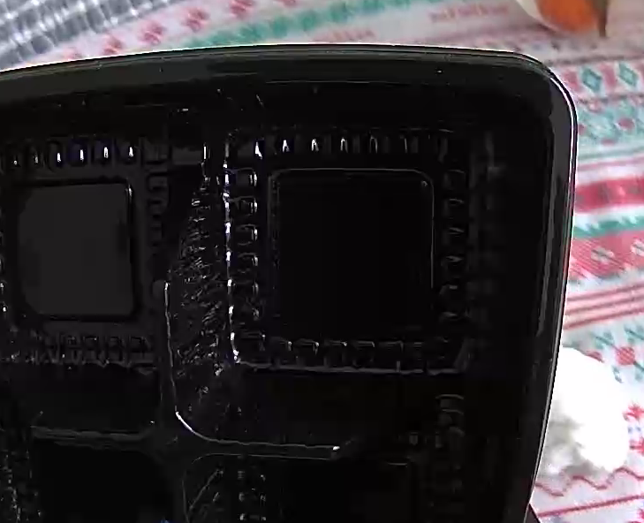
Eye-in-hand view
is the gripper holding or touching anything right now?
I can't see any gripper fingers clearly, so I can't tell whether it's touching anything.

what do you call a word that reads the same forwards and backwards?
A palindrome

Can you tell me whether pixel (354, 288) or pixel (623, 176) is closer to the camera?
Pixel (354, 288) sits closer.

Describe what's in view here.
A glossy black plastic tray with molded square recesses and ridged borders fills most of the view. It's over a patterned cloth in red, green and white. There's something white and crumpled to the right and part of an orange item at the top right.

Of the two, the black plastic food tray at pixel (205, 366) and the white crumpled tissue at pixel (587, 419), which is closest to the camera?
the black plastic food tray

